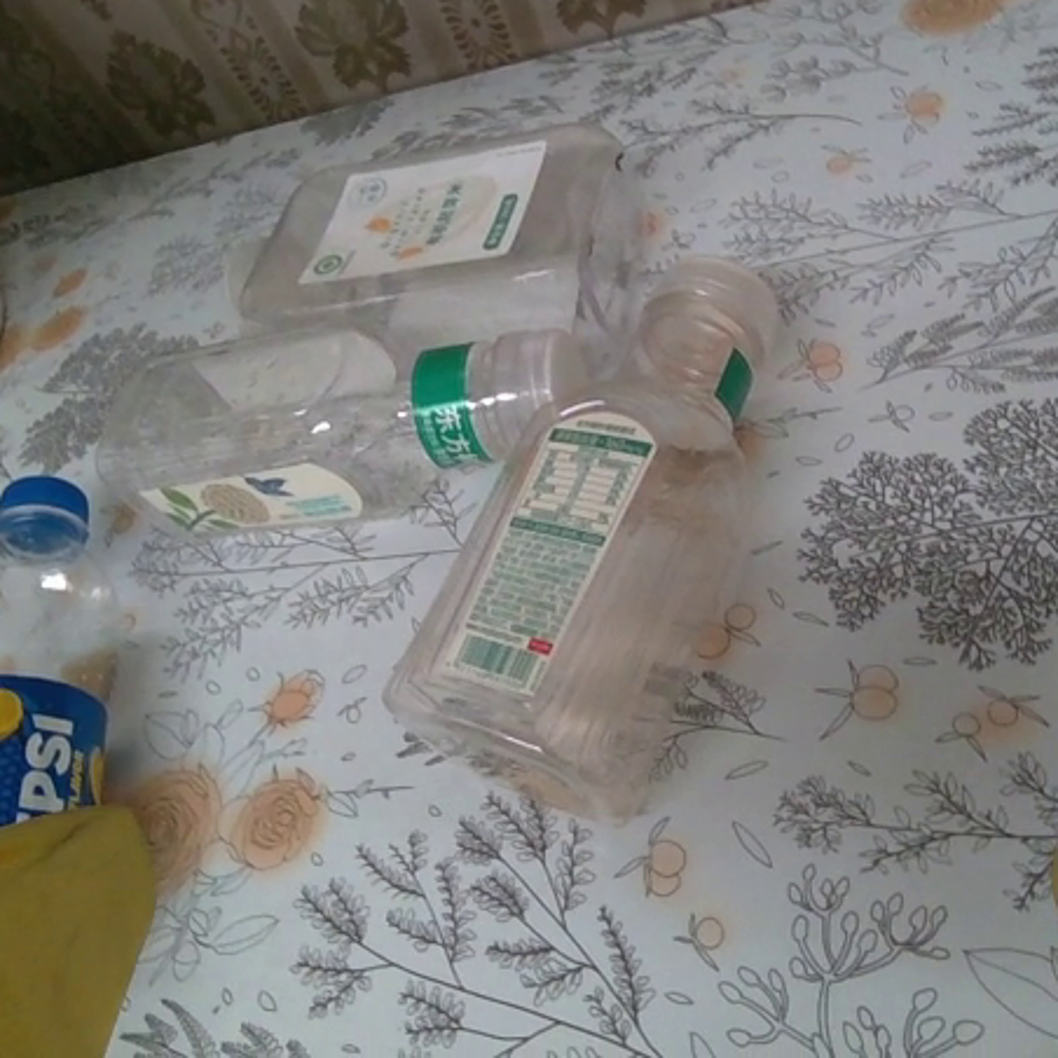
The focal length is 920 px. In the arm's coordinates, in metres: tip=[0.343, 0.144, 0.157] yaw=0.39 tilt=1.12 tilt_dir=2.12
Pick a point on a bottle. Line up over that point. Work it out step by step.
Bottle: at (541, 672)
Spot straight below the gripper: (810, 1025)
Error right in the picture ≈ -0.041 m
Error up in the picture ≈ 0.064 m
Picture right, in the arm's axes = (cos(yaw), sin(yaw)) = (cos(0.39), sin(0.39)) = (0.925, 0.380)
Picture up, in the arm's axes = (-sin(yaw), cos(yaw)) = (-0.380, 0.925)
Move = error right × picture right + error up × picture up = -0.041 × (0.925, 0.380) + 0.064 × (-0.380, 0.925) = (-0.062, 0.044) m
Goal = tip + move = (0.343, 0.144) + (-0.062, 0.044) = (0.281, 0.188) m
Distance to move = √((-0.062)² + 0.044²) = 0.076 m
Already lined up (within 0.02 m)? 0.076 ≥ 0.02, so no
